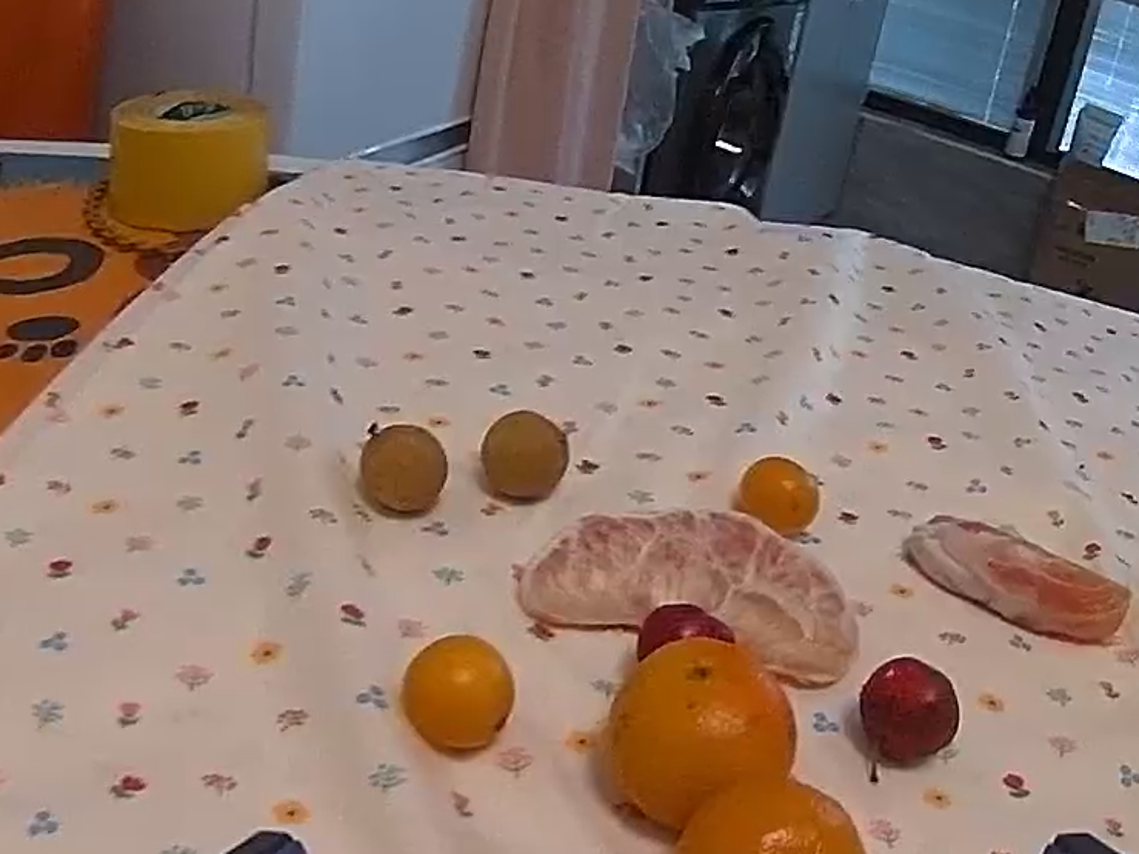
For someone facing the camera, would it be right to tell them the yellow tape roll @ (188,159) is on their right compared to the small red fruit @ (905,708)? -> Yes
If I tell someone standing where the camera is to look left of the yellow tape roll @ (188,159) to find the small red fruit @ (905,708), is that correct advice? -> No
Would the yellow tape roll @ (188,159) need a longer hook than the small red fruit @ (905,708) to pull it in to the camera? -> Yes
